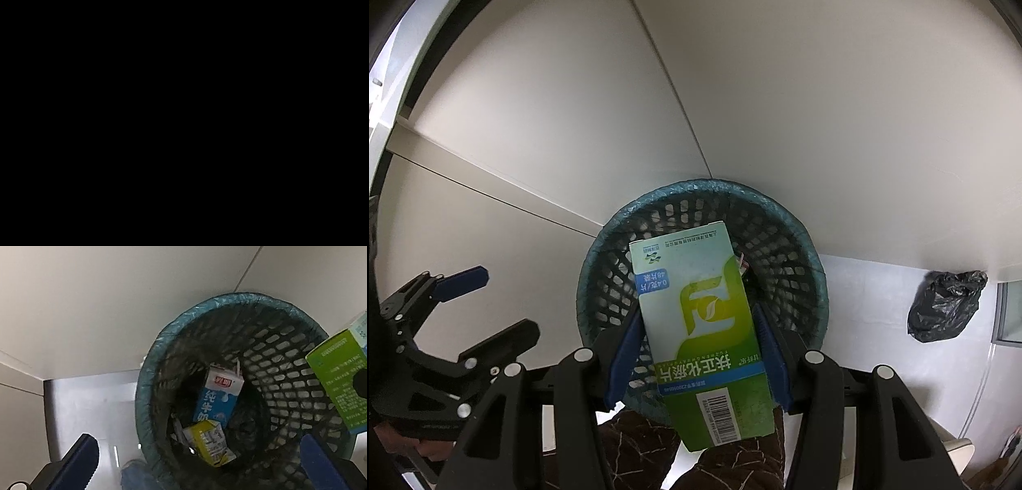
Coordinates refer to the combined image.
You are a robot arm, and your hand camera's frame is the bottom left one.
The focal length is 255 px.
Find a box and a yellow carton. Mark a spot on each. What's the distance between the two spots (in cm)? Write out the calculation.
Box: at (349, 372), depth: about 14.9 cm
Yellow carton: at (210, 444), depth: about 44.8 cm
Offset in the image plane: about 15.6 cm
Depth offset = 44.8 - 14.9 = 29.9 cm
Total distance = sqrt(offset in the image plane^2 + depth offset^2) = sqrt(15.6^2 + 29.9^2) = 33.7 cm
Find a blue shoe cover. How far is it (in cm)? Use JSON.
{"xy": [138, 485], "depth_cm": 65.8}
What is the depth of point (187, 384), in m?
0.47
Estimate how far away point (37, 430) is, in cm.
54.1
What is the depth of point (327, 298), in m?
0.35
